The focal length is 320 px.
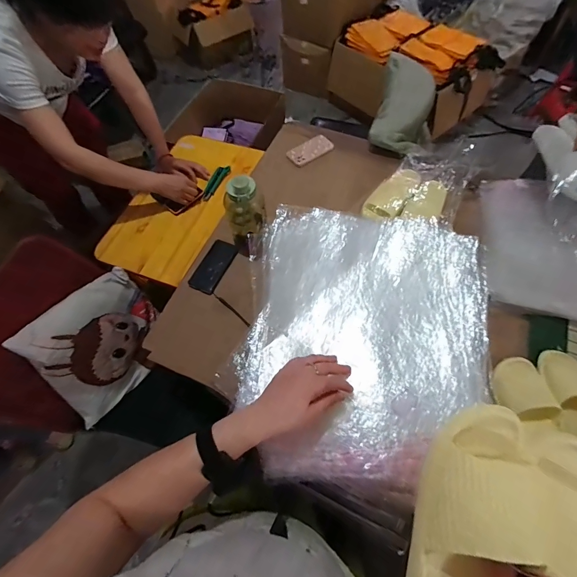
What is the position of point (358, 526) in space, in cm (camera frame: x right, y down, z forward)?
(17.7, 60.3, 82.3)

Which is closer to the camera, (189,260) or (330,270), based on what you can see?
(330,270)

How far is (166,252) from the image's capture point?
1011 millimetres

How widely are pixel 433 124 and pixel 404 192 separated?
4.726 feet

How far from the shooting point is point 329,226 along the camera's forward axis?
0.62m

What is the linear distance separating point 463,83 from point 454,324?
2.05 metres

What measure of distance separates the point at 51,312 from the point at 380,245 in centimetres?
83.1

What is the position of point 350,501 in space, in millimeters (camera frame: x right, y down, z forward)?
(91, 313, 476)

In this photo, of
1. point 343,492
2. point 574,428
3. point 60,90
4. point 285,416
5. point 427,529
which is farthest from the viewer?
point 60,90

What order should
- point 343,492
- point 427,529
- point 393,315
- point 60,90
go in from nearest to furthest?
point 427,529 < point 343,492 < point 393,315 < point 60,90

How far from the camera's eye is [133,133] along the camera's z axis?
2311mm

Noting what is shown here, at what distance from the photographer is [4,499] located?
4.192ft

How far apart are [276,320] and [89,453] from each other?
1.37 m

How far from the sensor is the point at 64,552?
0.31m

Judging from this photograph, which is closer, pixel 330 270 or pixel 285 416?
pixel 285 416

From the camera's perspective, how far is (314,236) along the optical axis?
1.990ft

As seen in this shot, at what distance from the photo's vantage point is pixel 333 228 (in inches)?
24.21

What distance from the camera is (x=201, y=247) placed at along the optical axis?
3.347 ft

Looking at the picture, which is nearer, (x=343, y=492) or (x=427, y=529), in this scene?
(x=427, y=529)

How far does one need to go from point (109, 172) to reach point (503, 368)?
1.17 m

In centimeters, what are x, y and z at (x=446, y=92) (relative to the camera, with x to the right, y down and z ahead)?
(95.8, -118.9, 196.8)

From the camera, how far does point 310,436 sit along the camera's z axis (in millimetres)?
454

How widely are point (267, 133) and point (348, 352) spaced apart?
4.047 ft
